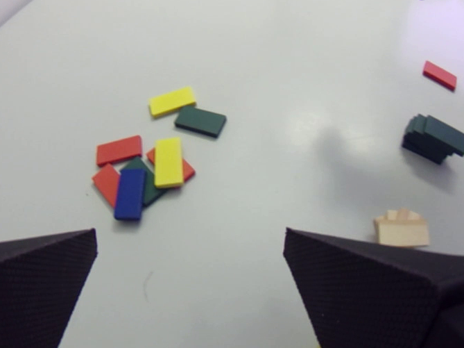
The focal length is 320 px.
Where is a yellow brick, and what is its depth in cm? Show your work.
Location: (175, 99)
Endpoints: (150, 109), (193, 94)
Size in pixels = √((193 - 150)² + (109 - 94)²) = 46 px
True size ≈ 4.3 cm
Distance from the camera = focal length × true size / size in pixels = 320 × 4.3 / 46 = 29.9 cm
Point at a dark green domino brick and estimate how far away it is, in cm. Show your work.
Location: (203, 121)
Endpoints: (178, 115), (222, 127)
Size in pixels = √((222 - 178)² + (127 - 115)²) = 46 px
True size ≈ 4.1 cm
Distance from the camera = focal length × true size / size in pixels = 320 × 4.1 / 46 = 28.5 cm
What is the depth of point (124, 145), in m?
0.27
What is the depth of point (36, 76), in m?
0.38
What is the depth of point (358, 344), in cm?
6.1
